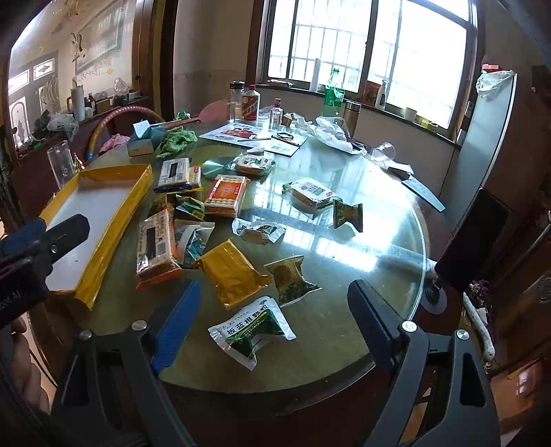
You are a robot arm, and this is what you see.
For point column 365, row 182 versus point column 333, row 194, the deeper object is point column 365, row 182.
A straight line from point column 303, row 330 to point column 174, row 106 would be 2094 millimeters long.
Measured in 3D, the distance from point column 333, row 149 to point column 142, row 226 is 627 millimeters.
